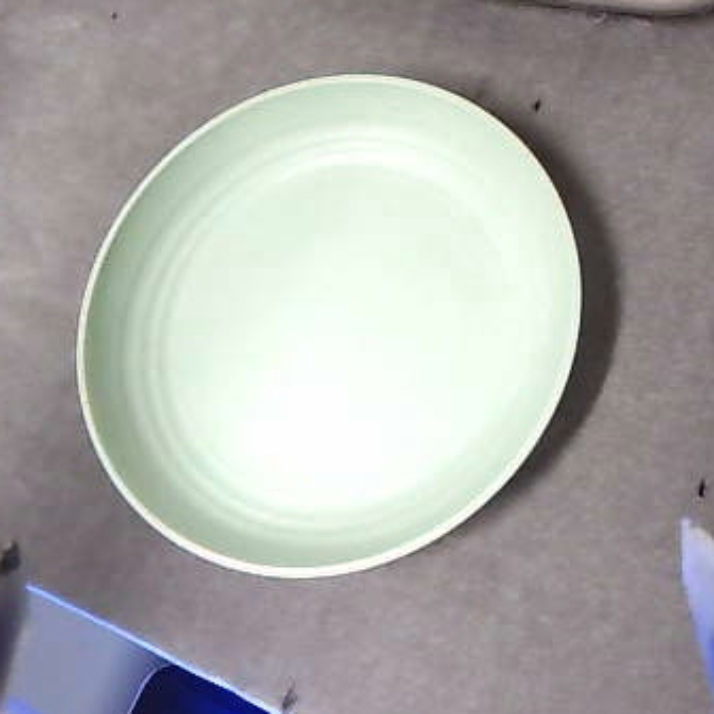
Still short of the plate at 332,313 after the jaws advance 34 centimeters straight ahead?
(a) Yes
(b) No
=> (b)
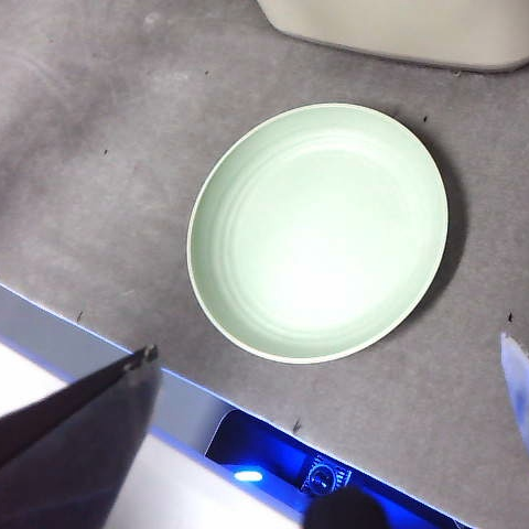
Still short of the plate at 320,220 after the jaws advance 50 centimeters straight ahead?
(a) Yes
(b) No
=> (b)
